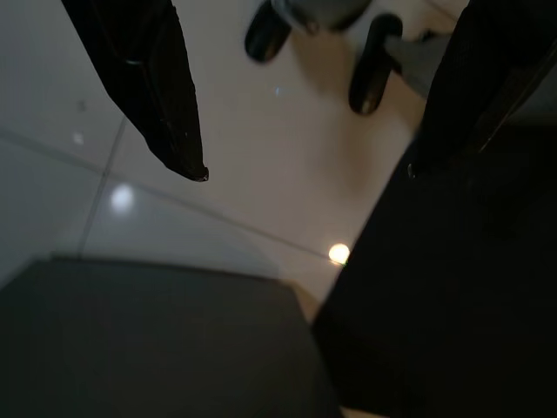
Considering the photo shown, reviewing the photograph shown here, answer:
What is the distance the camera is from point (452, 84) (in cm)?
8.6

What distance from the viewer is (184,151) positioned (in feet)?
0.300

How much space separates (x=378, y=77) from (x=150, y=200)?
473 millimetres

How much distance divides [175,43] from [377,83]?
1.994ft

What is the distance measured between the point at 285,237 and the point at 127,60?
64.5cm

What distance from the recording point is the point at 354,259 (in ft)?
2.426

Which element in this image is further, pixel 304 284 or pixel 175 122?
pixel 304 284

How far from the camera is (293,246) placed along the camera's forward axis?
0.712 metres

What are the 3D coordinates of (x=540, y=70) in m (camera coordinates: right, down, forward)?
(0.050, -0.028, 0.065)

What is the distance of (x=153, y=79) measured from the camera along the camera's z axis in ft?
0.230

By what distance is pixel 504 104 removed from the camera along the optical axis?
73mm

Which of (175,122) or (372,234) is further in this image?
(372,234)

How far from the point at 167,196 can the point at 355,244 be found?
392 mm

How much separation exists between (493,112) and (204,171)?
80mm

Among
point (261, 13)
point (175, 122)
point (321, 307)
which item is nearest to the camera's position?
point (175, 122)

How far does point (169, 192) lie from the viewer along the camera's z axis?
647mm

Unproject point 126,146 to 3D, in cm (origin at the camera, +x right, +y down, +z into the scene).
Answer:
(-27.3, -12.2, 61.3)

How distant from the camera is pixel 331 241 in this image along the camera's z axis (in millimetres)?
720

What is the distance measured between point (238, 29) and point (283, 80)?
111 mm

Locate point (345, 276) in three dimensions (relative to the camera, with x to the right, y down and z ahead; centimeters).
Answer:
(14.1, 13.3, 74.7)

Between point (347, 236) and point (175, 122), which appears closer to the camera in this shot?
point (175, 122)

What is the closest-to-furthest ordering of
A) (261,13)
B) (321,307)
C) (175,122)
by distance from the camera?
(175,122) < (261,13) < (321,307)

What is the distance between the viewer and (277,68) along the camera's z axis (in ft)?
1.971
